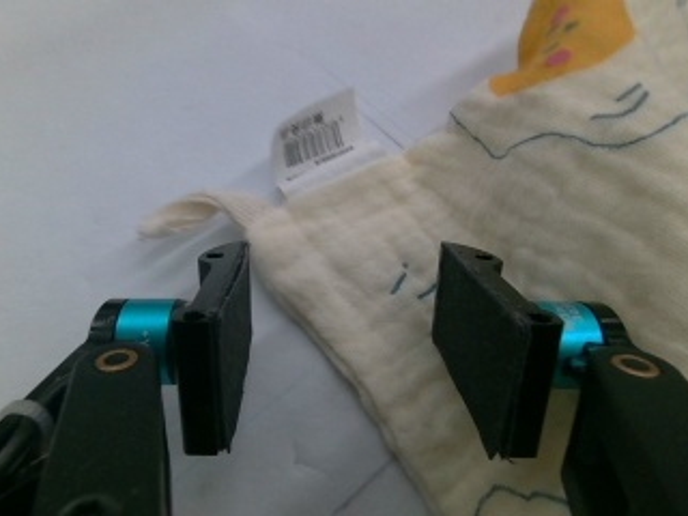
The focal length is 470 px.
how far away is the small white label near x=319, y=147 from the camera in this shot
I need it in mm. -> 126 mm
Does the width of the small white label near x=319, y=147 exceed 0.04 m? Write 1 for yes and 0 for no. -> 0
